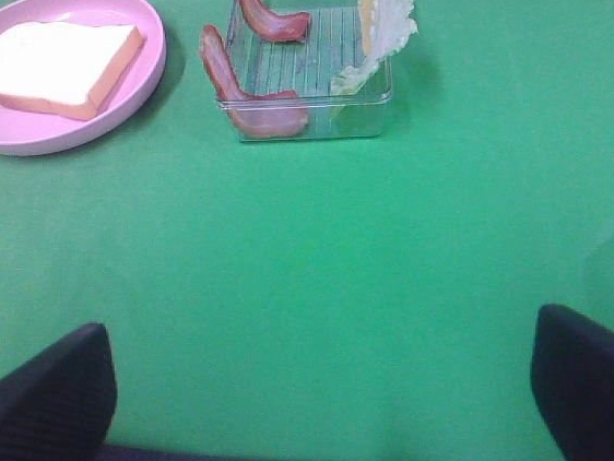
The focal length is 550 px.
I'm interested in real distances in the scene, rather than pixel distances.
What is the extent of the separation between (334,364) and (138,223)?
0.18 metres

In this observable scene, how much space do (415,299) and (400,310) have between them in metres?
0.01

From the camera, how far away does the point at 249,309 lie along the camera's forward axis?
1.189ft

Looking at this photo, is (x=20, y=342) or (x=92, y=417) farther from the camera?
(x=20, y=342)

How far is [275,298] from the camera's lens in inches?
14.36

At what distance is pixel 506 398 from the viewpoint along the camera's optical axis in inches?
12.44

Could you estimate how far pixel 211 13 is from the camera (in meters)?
0.54

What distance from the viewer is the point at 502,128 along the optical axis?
42.2cm

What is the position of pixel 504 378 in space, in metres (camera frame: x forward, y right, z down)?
(0.322, 0.115, 0.086)

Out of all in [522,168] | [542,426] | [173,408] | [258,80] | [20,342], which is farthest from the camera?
[258,80]

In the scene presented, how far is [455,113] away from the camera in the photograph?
1.429ft

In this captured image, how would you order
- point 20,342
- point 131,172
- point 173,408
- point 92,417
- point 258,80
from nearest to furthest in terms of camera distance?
point 92,417 < point 173,408 < point 20,342 < point 131,172 < point 258,80

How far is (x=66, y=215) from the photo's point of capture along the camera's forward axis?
16.55 inches

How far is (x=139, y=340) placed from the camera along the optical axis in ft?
1.18

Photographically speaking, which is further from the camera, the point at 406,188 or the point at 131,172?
the point at 131,172

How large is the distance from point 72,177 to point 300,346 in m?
0.24

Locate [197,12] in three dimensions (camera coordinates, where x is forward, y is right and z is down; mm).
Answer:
(542, -110, -218)

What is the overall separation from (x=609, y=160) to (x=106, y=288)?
369mm

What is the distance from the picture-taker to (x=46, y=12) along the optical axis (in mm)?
541

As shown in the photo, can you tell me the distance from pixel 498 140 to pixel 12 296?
37.1 cm

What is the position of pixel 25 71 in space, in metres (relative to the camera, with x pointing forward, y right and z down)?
(0.476, -0.244, -0.138)

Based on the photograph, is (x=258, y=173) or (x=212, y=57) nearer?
(x=212, y=57)

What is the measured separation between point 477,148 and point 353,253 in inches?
5.20
